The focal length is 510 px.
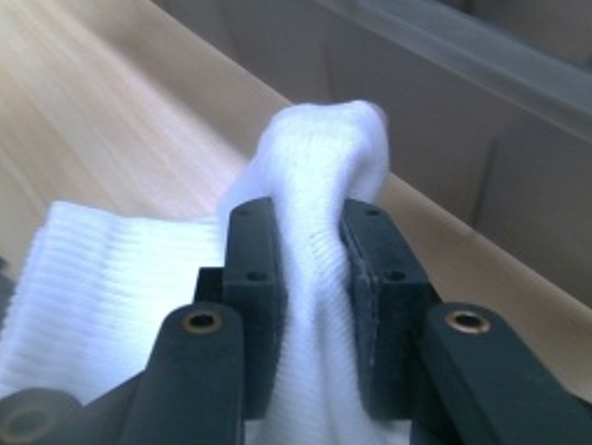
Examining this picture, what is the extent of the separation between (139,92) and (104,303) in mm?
128

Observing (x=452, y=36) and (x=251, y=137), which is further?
(x=251, y=137)

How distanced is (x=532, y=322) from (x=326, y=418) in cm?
9.4

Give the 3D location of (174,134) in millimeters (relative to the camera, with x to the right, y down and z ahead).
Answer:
(-51, -37, 208)

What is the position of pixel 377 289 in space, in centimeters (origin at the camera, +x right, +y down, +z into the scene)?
(1.2, 1.0, 7.6)

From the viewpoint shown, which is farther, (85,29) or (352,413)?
(85,29)

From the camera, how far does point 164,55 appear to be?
0.770 ft

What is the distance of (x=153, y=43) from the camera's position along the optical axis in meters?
0.240

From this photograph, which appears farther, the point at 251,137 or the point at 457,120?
the point at 251,137

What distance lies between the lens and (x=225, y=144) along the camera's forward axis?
0.200 m

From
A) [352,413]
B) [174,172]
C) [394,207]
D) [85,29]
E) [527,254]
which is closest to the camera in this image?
[352,413]

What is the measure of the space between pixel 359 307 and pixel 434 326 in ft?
0.050

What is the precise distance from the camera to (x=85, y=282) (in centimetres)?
13.0

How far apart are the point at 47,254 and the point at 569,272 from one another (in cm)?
14.0

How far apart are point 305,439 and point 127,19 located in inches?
9.42

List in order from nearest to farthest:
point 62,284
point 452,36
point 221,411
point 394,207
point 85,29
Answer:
point 221,411, point 452,36, point 62,284, point 394,207, point 85,29

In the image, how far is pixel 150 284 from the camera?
0.131 metres

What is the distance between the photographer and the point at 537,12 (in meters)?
0.177

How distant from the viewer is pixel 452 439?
2.58 inches

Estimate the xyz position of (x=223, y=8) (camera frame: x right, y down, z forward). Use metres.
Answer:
(-0.027, -0.080, 0.187)

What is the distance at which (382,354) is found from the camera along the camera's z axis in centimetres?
7.7

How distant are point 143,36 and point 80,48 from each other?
0.035 metres

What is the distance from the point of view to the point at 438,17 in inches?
4.17
